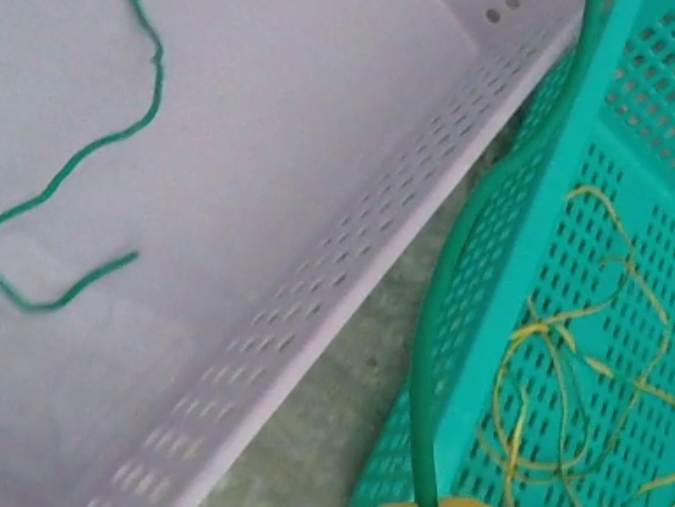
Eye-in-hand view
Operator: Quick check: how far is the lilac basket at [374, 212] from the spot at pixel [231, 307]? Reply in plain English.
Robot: As the crow flies, the lilac basket at [374, 212] to the spot at pixel [231, 307] is 70 mm.
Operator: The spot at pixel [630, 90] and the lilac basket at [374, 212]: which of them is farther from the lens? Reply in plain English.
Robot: Between the spot at pixel [630, 90] and the lilac basket at [374, 212], the one lying at greater depth is the spot at pixel [630, 90].
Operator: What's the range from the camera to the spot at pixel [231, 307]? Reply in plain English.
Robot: The spot at pixel [231, 307] sits 289 mm from the camera.
